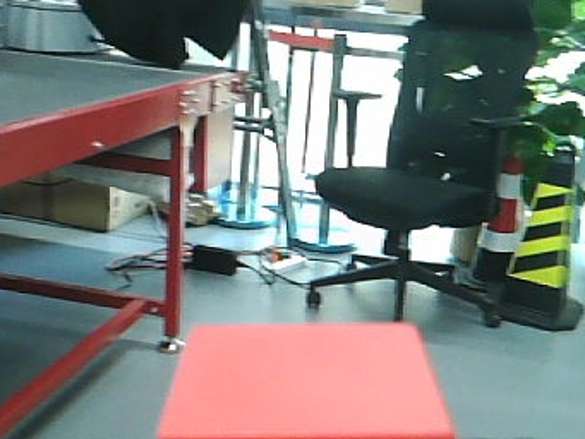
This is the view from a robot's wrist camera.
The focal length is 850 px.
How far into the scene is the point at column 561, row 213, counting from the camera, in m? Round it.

Approximately 2.82 m

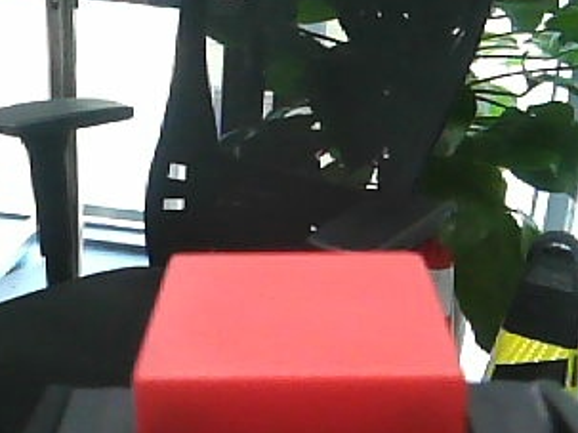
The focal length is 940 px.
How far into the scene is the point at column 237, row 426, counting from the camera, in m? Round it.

Approximately 0.09 m

